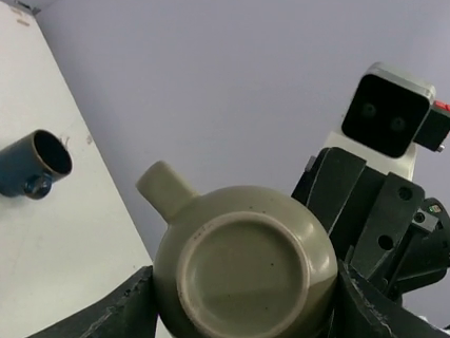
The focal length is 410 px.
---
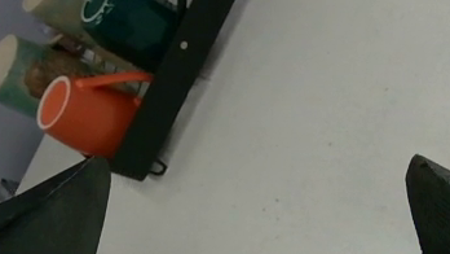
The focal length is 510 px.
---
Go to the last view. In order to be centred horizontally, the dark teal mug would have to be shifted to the right.
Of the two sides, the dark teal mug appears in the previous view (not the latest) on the left.
